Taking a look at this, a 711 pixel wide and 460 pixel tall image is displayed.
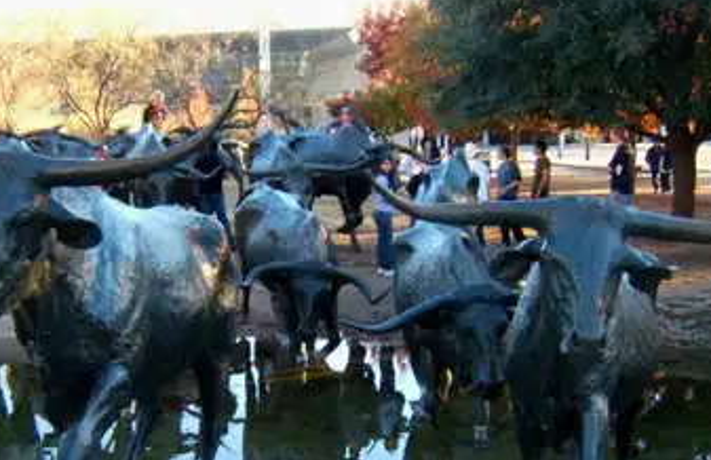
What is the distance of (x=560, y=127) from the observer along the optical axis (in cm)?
2027

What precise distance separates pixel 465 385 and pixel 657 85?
10.4 metres

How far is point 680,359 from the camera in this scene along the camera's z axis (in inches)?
485

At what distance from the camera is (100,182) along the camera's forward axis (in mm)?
5005

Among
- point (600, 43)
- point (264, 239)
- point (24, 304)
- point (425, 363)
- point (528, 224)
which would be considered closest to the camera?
point (24, 304)

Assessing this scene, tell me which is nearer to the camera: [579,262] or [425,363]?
[579,262]

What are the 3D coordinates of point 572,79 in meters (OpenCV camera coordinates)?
(3.19, -2.22, 17.69)

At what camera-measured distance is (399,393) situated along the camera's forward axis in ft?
36.6

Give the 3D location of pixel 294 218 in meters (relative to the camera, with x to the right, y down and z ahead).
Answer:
(-0.64, -0.12, 12.19)

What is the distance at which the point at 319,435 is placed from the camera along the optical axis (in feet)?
31.9

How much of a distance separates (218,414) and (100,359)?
191 cm

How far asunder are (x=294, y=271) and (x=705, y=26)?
31.7 ft

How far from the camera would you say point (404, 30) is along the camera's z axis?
40679 mm

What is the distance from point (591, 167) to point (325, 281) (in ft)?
110

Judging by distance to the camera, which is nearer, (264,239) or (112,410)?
(112,410)

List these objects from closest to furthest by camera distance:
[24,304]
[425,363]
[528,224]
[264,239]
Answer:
[24,304] < [528,224] < [425,363] < [264,239]

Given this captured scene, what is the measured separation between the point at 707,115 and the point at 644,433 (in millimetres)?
9621

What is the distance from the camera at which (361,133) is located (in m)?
19.7

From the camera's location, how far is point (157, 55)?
187ft

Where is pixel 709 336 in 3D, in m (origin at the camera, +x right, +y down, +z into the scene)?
(3.81, 1.16, 12.90)

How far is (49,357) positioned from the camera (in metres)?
5.28

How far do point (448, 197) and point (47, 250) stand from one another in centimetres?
658

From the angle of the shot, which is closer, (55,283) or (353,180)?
(55,283)
